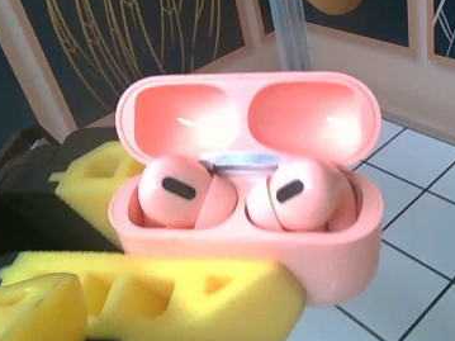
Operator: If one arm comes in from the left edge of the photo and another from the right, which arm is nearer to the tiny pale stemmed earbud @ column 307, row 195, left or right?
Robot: right
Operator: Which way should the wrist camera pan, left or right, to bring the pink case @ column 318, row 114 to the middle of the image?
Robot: right
